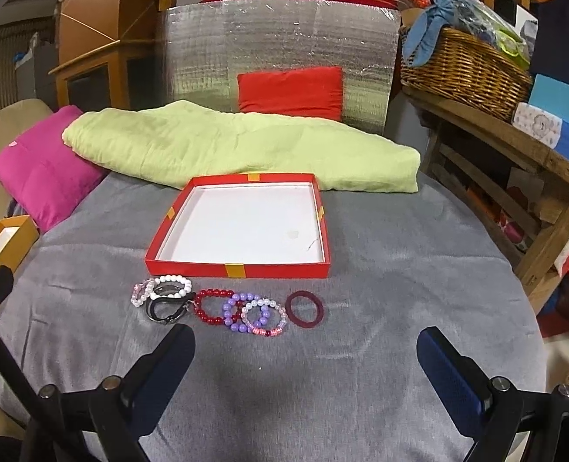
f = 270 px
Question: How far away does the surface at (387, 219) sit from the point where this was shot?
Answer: 493mm

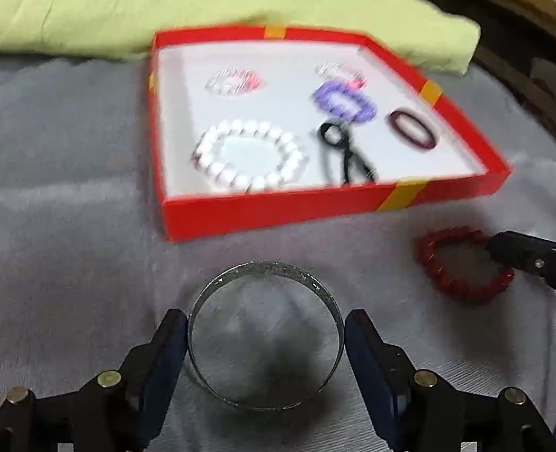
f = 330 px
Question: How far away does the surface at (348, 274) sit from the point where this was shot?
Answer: 165mm

